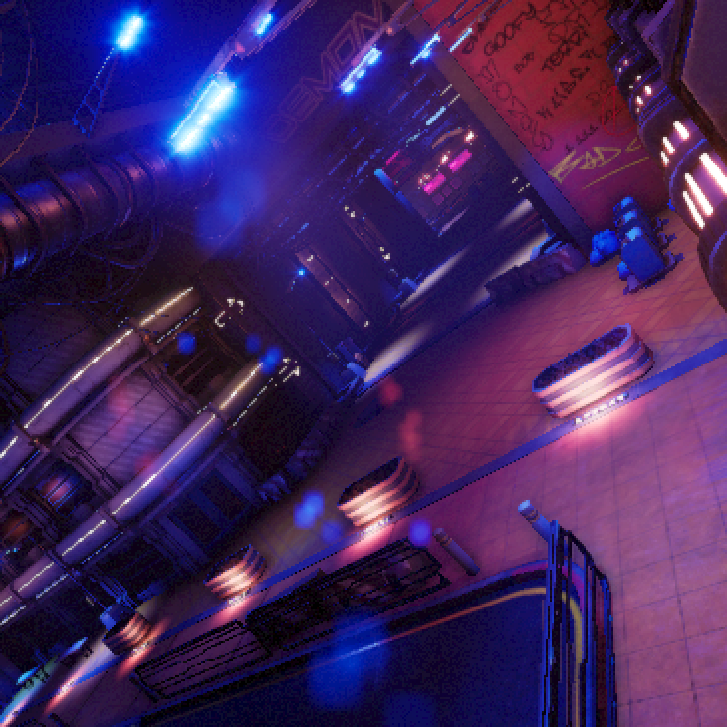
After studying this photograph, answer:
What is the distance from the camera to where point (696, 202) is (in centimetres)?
465

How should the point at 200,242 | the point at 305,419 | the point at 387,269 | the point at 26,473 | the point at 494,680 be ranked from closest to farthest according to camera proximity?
the point at 494,680 → the point at 26,473 → the point at 200,242 → the point at 305,419 → the point at 387,269

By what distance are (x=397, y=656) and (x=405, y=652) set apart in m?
0.19

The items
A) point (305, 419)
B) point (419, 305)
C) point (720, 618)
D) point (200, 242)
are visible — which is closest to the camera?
point (720, 618)

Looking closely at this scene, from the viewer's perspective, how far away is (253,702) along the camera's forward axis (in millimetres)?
13461

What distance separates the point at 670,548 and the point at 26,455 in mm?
23208

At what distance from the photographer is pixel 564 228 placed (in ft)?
78.6

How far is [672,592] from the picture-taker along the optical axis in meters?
8.30

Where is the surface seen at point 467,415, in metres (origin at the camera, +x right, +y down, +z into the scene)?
(2.79, 1.56, 18.33)

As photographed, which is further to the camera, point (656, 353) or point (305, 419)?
point (305, 419)

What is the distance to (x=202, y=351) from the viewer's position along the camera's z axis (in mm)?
28660

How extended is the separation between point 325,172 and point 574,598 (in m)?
22.7

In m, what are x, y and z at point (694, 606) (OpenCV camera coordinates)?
(3.89, 2.95, 7.91)

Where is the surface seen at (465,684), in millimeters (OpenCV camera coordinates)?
(1517, 4954, 9594)

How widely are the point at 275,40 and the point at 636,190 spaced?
13172 millimetres

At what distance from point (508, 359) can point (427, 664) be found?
1094cm

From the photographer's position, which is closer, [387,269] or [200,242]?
[200,242]

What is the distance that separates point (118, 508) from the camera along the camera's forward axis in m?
23.6

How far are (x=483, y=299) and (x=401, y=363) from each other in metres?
4.36

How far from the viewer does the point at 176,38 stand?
2466 centimetres

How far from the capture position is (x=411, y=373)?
26.7 meters

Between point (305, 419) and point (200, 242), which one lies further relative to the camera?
point (305, 419)

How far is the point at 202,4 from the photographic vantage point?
23.9m
